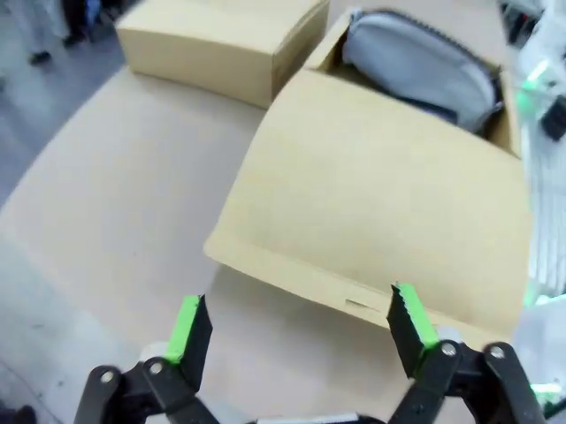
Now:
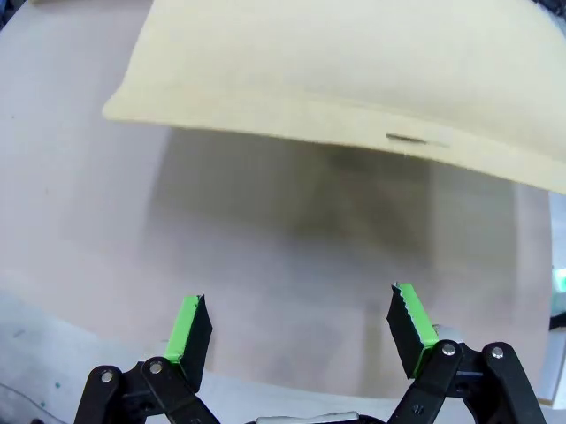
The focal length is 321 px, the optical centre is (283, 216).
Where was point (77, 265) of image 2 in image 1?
[148, 311]
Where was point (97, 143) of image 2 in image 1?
[179, 230]
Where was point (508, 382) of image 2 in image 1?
on the gripper
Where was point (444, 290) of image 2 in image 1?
[393, 386]
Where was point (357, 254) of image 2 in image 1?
[337, 350]
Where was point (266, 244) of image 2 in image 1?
[279, 331]
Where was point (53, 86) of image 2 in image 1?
[148, 168]
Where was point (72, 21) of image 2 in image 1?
[168, 111]
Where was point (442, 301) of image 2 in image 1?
[390, 394]
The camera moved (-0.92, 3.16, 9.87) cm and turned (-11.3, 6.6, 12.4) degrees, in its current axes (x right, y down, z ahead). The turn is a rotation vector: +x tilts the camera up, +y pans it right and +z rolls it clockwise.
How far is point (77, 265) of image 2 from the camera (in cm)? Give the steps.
In image 1: (148, 311)
Lens distortion: too large to triangulate
Estimated depth ≈ 17.4 cm
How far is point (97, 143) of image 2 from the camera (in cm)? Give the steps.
In image 1: (179, 230)
Lens distortion: too large to triangulate
Estimated depth ≈ 19.6 cm
